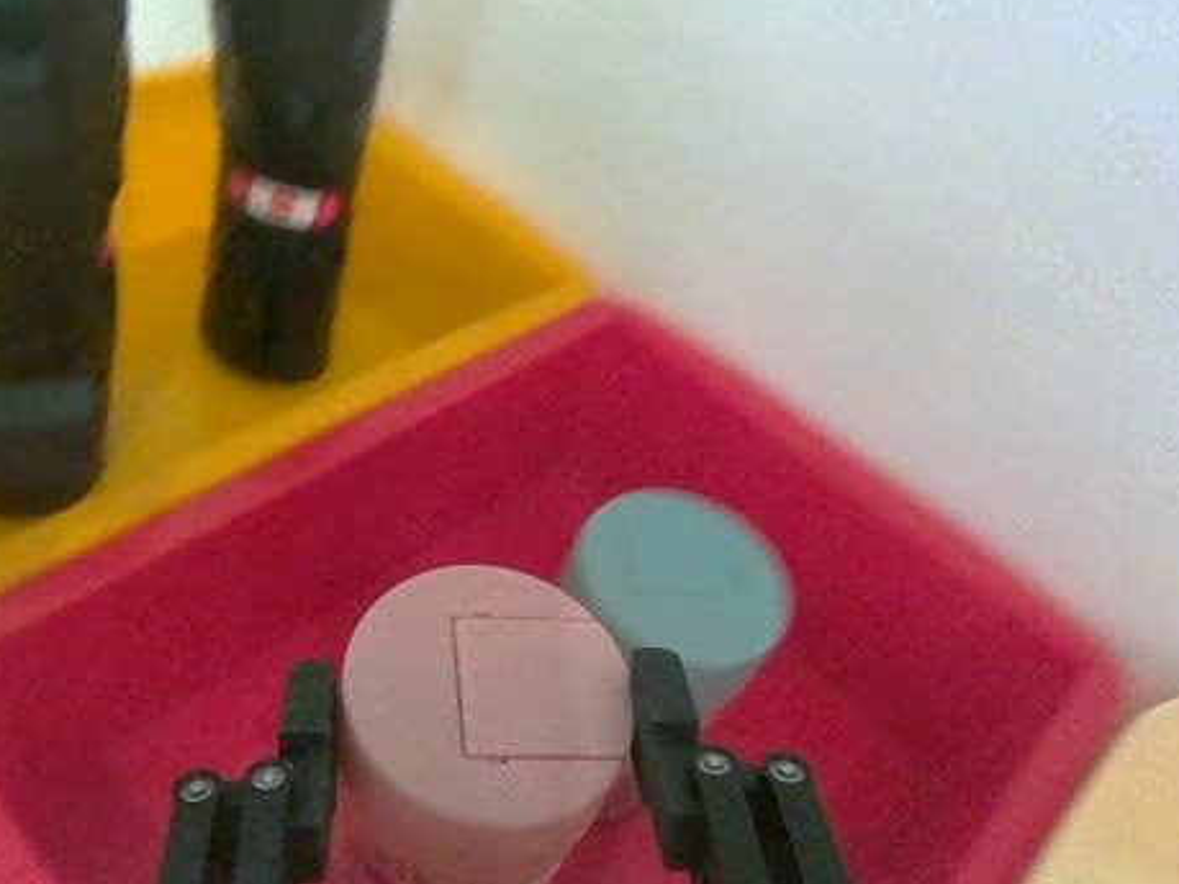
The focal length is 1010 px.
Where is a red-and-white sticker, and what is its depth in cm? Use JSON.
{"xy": [296, 209], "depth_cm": 30.4}
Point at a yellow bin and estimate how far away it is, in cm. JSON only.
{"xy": [450, 278], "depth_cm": 35.1}
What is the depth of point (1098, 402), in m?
0.25
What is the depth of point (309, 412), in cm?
25.7
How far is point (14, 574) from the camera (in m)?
0.21
